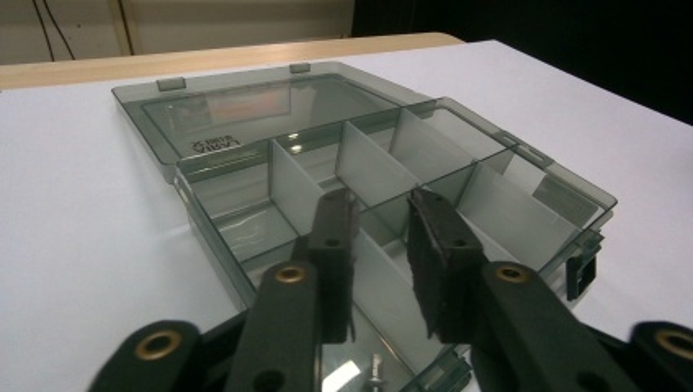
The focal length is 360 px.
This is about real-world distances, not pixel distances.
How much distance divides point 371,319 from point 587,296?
0.128 m

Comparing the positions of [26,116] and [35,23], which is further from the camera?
[35,23]

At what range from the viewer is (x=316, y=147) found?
0.207 meters

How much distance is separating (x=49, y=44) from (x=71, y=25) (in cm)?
9.2

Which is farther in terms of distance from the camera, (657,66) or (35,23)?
(35,23)

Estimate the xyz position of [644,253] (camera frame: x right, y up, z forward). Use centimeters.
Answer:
(19.5, -3.8, 23.0)

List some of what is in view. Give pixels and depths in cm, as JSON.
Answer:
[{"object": "small screw", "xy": [376, 373], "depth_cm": 14.3}]

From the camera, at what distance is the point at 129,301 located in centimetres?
14.9

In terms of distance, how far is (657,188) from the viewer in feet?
0.975

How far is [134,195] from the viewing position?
193 mm

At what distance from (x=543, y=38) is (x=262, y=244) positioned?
36.65 inches

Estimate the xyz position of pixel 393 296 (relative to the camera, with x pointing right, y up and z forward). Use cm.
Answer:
(1.8, -3.9, 13.8)

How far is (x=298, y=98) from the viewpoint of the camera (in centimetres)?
30.0

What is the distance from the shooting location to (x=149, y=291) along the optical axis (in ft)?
0.504

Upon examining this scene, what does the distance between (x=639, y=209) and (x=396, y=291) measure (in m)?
0.244

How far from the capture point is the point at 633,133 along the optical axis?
376 millimetres

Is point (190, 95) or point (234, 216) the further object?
point (190, 95)

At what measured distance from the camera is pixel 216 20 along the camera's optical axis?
4.338ft
